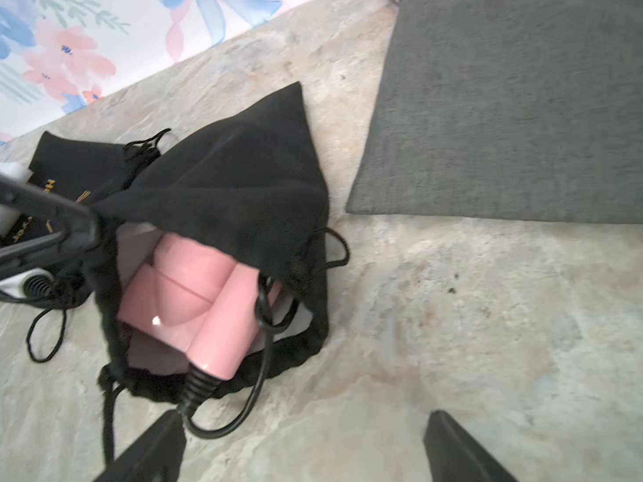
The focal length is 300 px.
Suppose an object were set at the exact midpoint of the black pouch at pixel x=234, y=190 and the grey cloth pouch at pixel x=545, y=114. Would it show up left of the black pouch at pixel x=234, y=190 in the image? No
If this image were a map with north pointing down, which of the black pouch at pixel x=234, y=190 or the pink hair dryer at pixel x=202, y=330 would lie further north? The pink hair dryer
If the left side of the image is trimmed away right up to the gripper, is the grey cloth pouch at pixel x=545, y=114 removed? No
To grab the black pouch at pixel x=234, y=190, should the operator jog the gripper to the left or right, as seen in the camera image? Left
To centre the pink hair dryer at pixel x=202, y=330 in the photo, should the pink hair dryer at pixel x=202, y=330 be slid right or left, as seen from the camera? Right
